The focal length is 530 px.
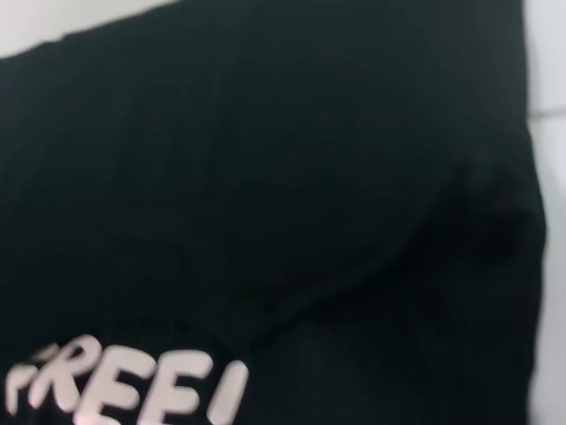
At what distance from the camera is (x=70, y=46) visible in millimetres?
530

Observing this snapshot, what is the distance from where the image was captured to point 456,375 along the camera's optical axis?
0.856ft

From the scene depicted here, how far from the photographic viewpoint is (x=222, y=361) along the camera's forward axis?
1.024 ft

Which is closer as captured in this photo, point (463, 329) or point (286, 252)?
point (463, 329)

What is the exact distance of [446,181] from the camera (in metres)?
0.31

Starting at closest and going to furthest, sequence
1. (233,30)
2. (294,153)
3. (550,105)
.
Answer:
(550,105) → (294,153) → (233,30)

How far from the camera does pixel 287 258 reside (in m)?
0.33

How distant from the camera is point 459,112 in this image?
328mm

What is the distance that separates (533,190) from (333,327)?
0.422 feet

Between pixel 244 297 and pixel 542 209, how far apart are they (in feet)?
0.57

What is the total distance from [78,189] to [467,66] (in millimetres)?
303

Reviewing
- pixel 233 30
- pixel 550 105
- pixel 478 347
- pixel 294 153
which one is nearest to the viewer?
pixel 478 347

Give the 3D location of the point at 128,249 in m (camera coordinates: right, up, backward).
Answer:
(-0.113, -0.025, -0.380)

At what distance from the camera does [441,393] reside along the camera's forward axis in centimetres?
26.0

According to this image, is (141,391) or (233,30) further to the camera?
(233,30)

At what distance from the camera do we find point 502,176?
29.6 centimetres

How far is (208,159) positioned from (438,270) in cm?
18.6

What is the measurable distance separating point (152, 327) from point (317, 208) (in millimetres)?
129

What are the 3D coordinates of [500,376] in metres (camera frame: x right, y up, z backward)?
(0.099, -0.077, -0.254)

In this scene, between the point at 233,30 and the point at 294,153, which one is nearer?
the point at 294,153

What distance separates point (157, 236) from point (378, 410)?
192mm

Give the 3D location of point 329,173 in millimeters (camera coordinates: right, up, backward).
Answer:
(26, 26, -345)

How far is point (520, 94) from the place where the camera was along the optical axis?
31.9 cm
